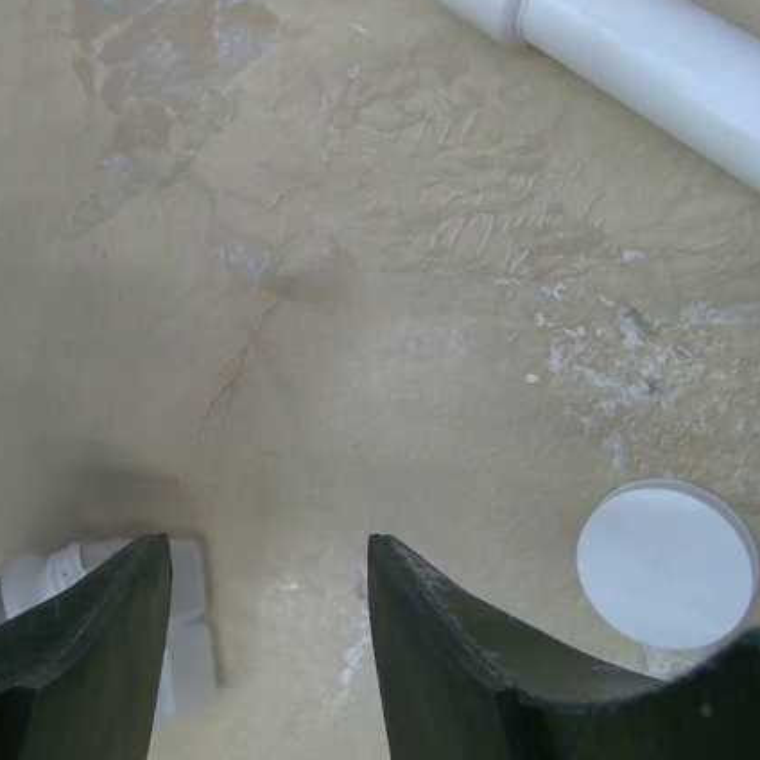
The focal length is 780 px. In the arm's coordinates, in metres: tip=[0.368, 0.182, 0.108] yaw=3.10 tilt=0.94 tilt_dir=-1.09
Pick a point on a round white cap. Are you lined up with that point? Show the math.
Round white cap: at (665, 540)
Spot straight below the gripper: (450, 474)
Error right in the picture ≈ 0.057 m
Error up in the picture ≈ -0.011 m
Picture right, in the arm's axes = (cos(yaw), sin(yaw)) = (cos(3.10), sin(3.10)) = (-0.999, 0.042)
Picture up, in the arm's axes = (-sin(yaw), cos(yaw)) = (-0.042, -0.999)
Move = error right × picture right + error up × picture up = 0.057 × (-0.999, 0.042) + (-0.011) × (-0.042, -0.999) = (-0.056, 0.013) m
Goal = tip + move = (0.368, 0.182) + (-0.056, 0.013) = (0.312, 0.195) m
Length of the move = √((-0.056)² + 0.013²) = 0.057 m
Lined up (within 0.02 m)? 0.057 ≥ 0.02, so no
